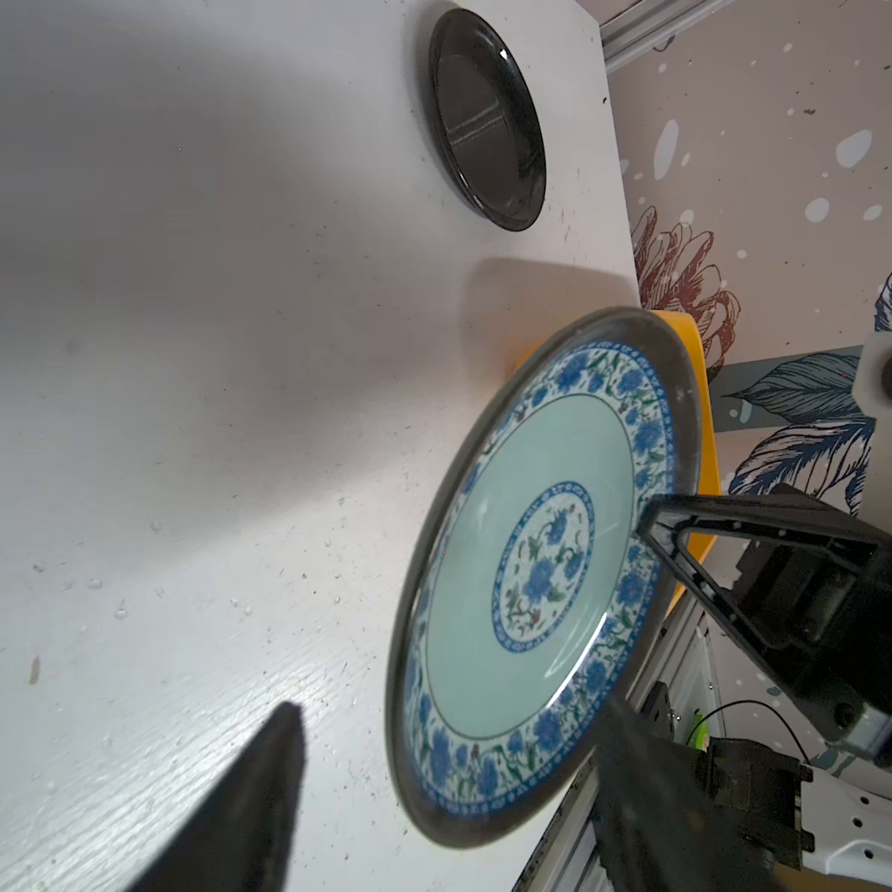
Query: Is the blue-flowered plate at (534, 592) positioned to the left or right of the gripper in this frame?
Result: right
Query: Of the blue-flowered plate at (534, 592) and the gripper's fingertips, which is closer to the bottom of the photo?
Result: the gripper's fingertips
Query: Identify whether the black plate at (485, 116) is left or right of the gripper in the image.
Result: right
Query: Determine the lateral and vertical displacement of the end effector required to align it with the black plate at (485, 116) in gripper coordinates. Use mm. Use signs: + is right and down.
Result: 34, -121
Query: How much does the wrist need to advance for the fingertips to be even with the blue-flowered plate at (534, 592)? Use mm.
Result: 64
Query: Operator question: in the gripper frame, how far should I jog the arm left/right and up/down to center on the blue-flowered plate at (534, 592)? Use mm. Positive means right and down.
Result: 29, 29
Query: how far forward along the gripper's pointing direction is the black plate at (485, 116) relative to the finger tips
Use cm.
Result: 40.5
